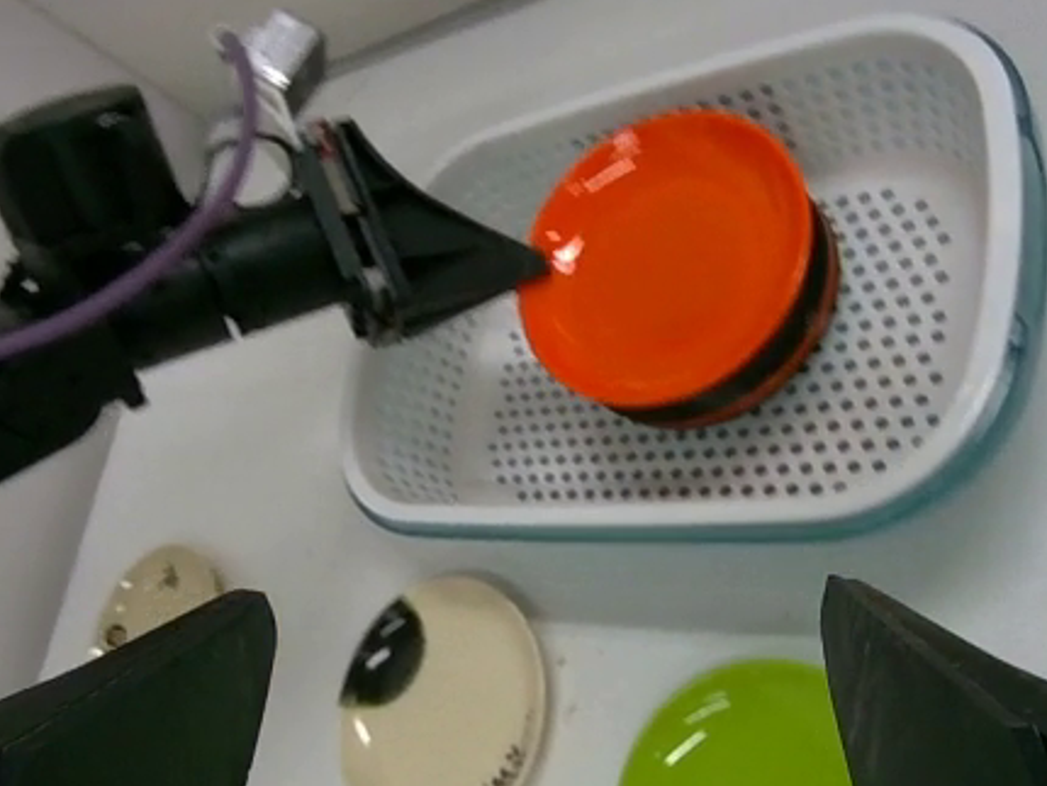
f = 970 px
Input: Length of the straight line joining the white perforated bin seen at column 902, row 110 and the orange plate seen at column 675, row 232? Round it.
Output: approx 12 centimeters
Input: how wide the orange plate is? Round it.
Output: I'd say 15 centimeters.
